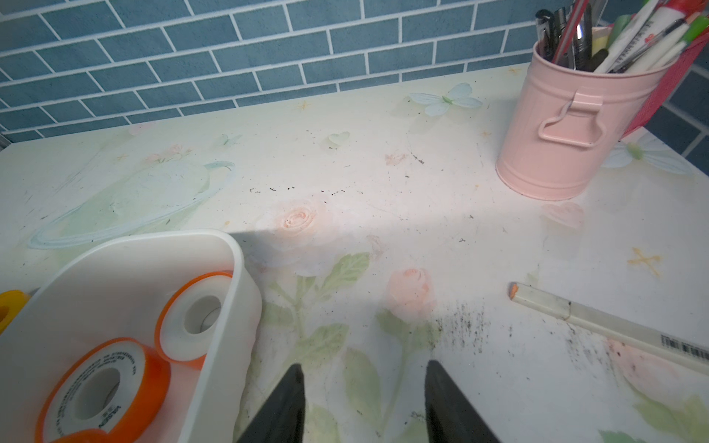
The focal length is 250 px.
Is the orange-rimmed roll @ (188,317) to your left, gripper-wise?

yes

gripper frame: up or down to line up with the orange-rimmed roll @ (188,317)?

Go down.

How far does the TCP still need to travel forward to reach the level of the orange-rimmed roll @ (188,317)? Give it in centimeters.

9.3 cm from the fingertips.

